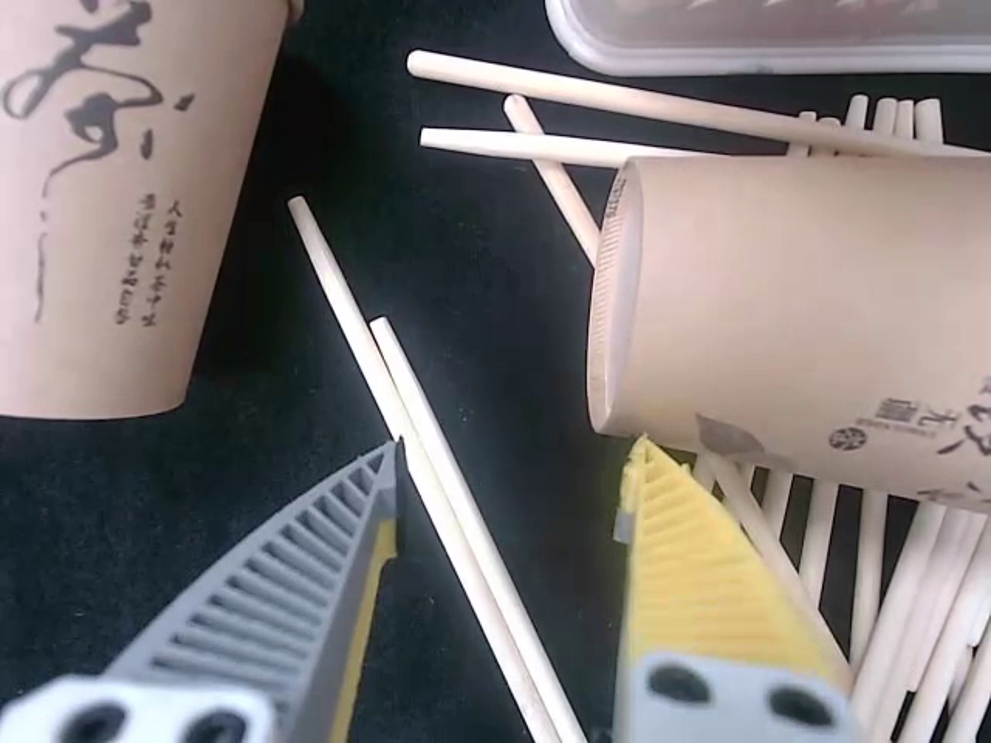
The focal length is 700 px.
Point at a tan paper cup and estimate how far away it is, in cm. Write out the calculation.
Position in the image: (793, 308)
Edge pixels: (789, 158), (789, 468)
Size in pixels = 468 - 158 = 310 px
Actual size ≈ 5.3 cm
Distance from the camera = focal length * actual size / size in pixels = 700 * 5.3 / 310 = 12.0 cm
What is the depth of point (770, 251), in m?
0.112
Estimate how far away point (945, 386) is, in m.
0.107
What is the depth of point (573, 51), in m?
0.173
